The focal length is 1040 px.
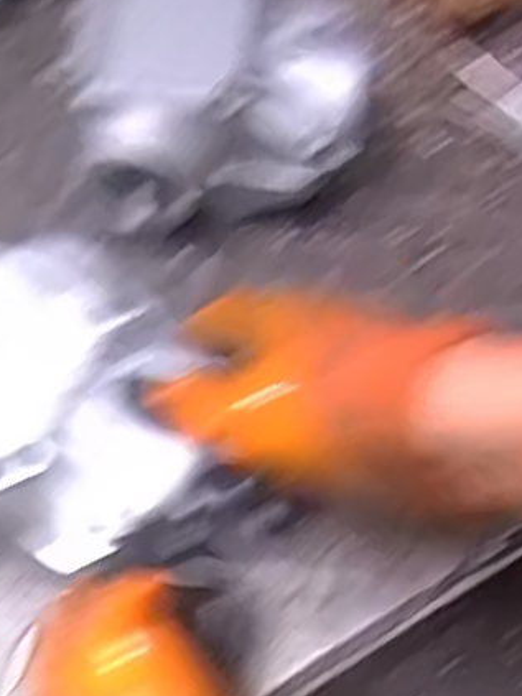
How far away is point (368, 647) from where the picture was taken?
1.486 ft

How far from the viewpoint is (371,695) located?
67.5 centimetres

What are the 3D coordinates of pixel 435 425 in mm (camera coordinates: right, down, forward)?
(57, 26, 350)

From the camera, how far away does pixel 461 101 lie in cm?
60.4

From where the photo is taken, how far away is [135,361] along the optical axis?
41.9cm

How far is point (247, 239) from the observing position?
0.563 metres

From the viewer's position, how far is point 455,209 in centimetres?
56.9

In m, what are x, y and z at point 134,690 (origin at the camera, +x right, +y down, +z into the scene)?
(-0.041, 0.111, 0.326)

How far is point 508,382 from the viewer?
346mm

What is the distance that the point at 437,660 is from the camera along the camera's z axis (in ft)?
2.264

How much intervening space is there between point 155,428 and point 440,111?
0.281 meters

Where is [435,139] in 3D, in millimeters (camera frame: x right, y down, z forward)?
(90, -107, 584)

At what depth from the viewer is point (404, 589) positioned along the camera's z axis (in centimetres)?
45.8

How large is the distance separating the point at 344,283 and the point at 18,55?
0.730ft

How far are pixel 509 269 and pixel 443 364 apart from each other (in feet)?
0.650
